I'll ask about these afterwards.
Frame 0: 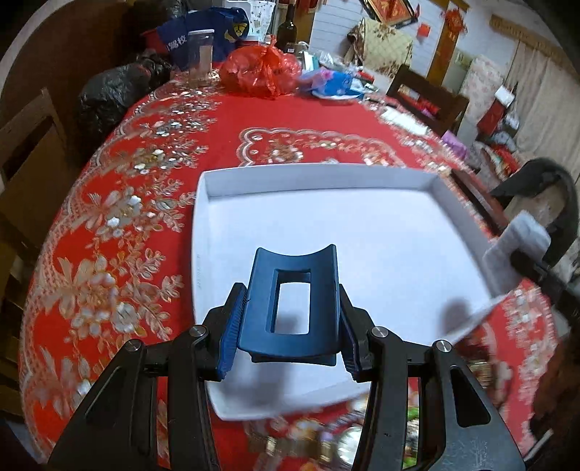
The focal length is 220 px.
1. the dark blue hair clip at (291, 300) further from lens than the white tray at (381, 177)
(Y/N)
N.
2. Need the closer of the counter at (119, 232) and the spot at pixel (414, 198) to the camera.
The counter at (119, 232).
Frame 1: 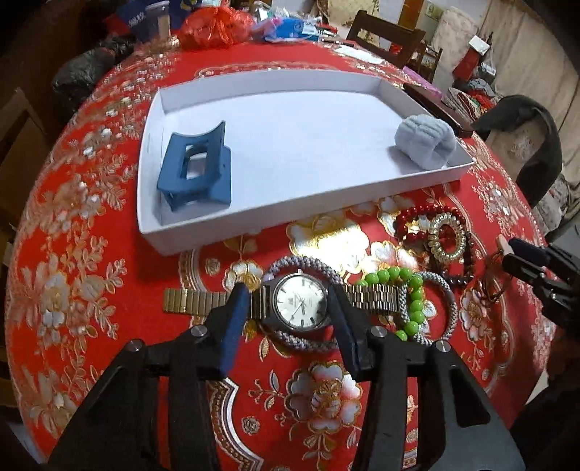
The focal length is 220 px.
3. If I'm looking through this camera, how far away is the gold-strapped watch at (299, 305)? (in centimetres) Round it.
About 12 centimeters.
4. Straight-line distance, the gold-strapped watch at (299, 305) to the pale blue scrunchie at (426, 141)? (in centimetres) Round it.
About 19 centimeters.
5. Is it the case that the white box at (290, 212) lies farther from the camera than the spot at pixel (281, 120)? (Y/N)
N.
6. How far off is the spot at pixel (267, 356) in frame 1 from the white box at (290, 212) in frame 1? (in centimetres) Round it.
About 9 centimeters.
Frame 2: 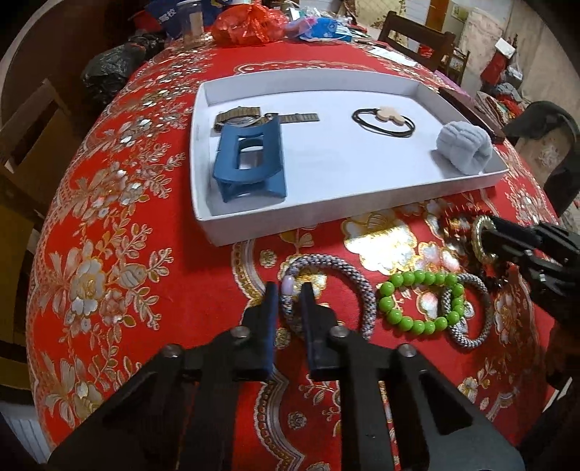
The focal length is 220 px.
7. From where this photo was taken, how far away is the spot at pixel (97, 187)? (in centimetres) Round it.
About 17 centimeters.
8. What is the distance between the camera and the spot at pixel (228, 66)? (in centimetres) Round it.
About 32 centimeters.
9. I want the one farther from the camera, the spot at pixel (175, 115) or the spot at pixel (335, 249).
The spot at pixel (175, 115).
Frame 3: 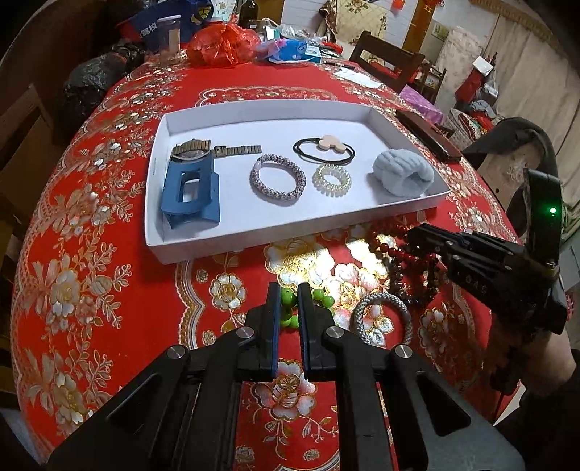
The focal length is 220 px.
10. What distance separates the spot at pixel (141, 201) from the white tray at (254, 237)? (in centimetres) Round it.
About 13 centimeters.
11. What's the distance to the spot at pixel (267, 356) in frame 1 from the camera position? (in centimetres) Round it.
About 11 centimeters.
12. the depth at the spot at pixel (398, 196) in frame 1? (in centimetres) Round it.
About 18 centimeters.
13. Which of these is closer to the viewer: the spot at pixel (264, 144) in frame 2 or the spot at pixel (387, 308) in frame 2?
The spot at pixel (387, 308) in frame 2.
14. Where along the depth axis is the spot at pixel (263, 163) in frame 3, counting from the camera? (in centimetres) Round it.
About 24 centimeters.
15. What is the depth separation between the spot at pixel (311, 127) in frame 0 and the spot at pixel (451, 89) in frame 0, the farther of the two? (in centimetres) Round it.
About 177 centimeters.
